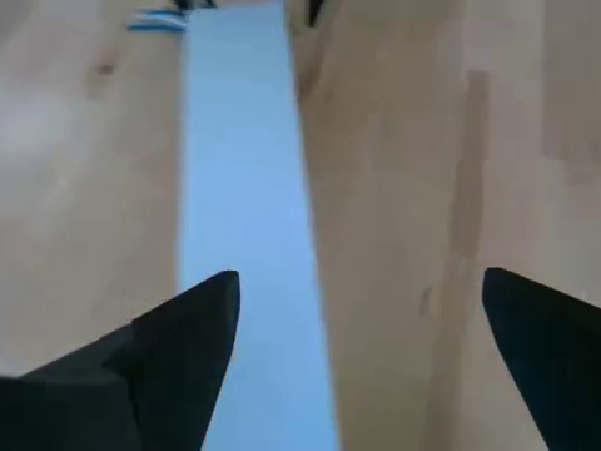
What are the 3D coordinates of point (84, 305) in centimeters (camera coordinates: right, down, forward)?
(-10.5, 3.9, 20.4)

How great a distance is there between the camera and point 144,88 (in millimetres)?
260

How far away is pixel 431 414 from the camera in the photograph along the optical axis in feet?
0.556

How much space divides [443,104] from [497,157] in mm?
45

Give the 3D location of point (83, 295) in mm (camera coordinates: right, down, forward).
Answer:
(-106, 34, 207)

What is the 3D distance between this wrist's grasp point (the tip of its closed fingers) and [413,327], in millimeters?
89

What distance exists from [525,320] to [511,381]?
108mm

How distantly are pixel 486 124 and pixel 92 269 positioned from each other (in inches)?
8.92

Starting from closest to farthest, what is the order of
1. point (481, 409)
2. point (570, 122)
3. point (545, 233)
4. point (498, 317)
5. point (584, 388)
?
point (584, 388)
point (498, 317)
point (481, 409)
point (545, 233)
point (570, 122)

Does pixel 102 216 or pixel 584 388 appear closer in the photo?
pixel 584 388

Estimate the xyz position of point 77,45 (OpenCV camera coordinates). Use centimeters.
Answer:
(-14.9, -12.0, 28.1)

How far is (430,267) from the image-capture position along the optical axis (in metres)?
0.196

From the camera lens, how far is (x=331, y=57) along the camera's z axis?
258 millimetres

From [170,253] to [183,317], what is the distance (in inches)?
5.48

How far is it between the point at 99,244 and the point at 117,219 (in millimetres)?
15

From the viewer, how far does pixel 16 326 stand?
20.3 centimetres

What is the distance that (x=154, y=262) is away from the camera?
0.690 feet

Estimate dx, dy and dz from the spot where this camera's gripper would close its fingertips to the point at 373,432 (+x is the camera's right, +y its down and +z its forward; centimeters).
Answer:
(1.3, 6.8, 6.1)

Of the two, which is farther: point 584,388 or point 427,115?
point 427,115

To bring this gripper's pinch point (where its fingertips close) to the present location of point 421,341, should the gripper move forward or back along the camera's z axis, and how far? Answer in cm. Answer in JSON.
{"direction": "forward", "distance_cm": 7.4}

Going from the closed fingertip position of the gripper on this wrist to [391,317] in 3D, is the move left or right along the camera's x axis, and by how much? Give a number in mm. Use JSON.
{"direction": "right", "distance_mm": 25}

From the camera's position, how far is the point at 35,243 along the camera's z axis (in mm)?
221

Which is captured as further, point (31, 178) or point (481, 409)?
point (31, 178)

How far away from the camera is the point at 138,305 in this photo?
0.663 feet

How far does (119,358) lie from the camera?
6.5 centimetres

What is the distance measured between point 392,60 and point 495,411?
203 mm

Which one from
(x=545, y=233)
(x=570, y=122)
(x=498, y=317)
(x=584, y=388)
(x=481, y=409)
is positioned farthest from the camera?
(x=570, y=122)
